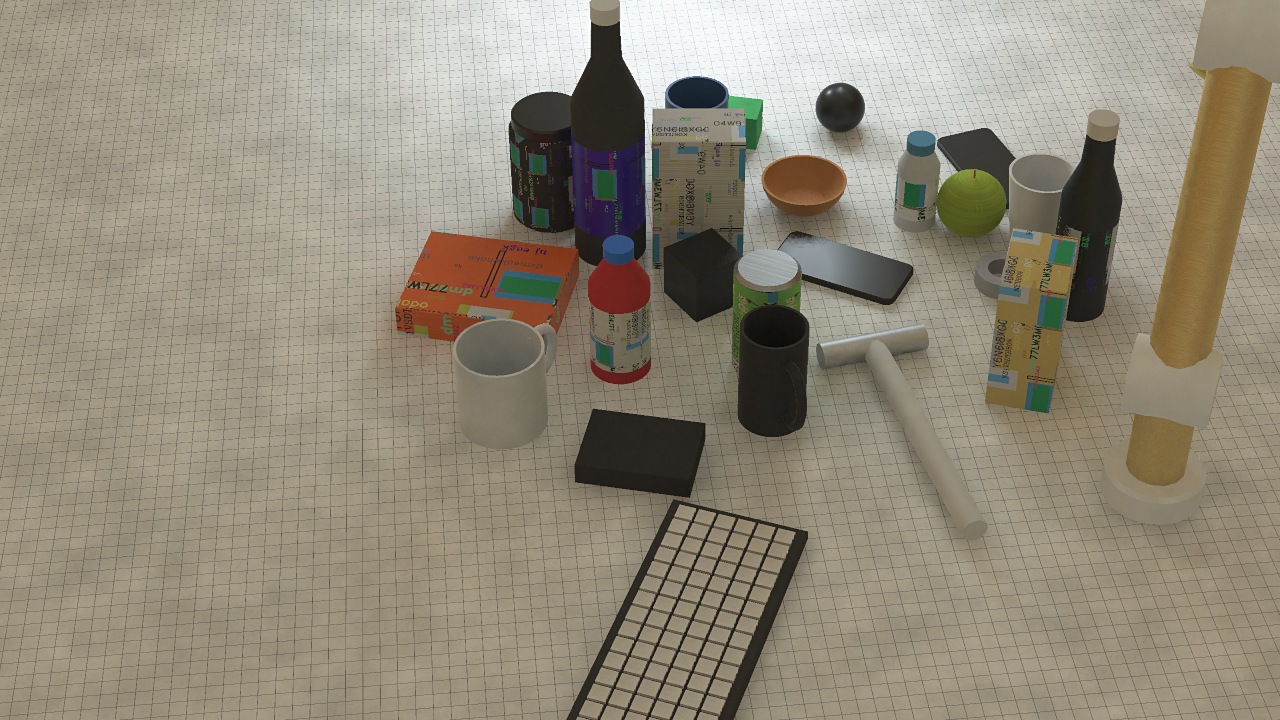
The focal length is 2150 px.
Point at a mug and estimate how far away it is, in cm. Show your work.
Pixel: (773, 370)
Edge pixels: (770, 436), (775, 305)
Size in pixels = sqrt((775 - 770)^2 + (436 - 305)^2) = 131 px
Physical size ≈ 12.6 cm
Depth = focal length * physical size / size in pixels = 2150 * 12.6 / 131 = 206.8 cm
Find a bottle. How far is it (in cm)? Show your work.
Pixel: (607, 143)
Edge pixels: (571, 133), (644, 132)
Size in pixels = sqrt((644 - 571)^2 + (133 - 132)^2) = 73 px
Physical size ≈ 7.4 cm
Depth = focal length * physical size / size in pixels = 2150 * 7.4 / 73 = 217.9 cm
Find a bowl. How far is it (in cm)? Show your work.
Pixel: (803, 184)
Edge pixels: (763, 186), (845, 186)
Size in pixels = 845 - 763 = 82 px
Physical size ≈ 9.0 cm
Depth = focal length * physical size / size in pixels = 2150 * 9.0 / 82 = 236.0 cm
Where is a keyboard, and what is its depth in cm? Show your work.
Pixel: (693, 619)
Edge pixels: (625, 600), (759, 655)
Size in pixels = sqrt((759 - 625)^2 + (655 - 600)^2) = 145 px
Physical size ≈ 13.1 cm
Depth = focal length * physical size / size in pixels = 2150 * 13.1 / 145 = 194.2 cm
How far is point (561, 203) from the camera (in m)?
2.296
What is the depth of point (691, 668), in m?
1.834
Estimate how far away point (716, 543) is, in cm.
194.8
